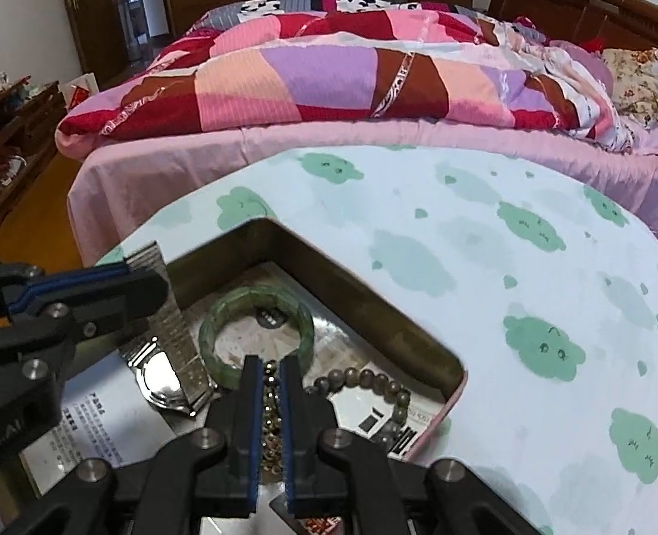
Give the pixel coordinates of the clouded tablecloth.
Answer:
(576,284)

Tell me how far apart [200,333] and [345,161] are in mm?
217

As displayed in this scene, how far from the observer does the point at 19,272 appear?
0.096 metres

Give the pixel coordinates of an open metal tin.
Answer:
[397,321]

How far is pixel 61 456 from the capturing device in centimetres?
12.9

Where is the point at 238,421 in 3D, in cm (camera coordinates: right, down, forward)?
(-2.2, 3.9, 8.4)

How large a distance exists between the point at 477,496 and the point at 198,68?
0.919 meters

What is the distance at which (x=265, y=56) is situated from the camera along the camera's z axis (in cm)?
71.2

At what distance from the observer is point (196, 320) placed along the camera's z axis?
0.670ft

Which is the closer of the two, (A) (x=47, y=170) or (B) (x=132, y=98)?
(B) (x=132, y=98)

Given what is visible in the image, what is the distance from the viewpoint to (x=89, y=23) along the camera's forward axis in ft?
7.308

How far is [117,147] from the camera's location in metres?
0.679

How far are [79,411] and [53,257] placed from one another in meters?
1.280

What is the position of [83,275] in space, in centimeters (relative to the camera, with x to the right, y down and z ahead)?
(-8.6, 0.3, 10.8)

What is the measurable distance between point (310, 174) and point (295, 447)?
0.267 meters

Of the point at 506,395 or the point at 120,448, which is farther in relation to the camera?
the point at 506,395

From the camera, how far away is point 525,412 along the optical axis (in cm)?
17.8

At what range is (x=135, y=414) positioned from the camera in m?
0.159

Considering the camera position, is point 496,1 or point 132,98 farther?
point 496,1
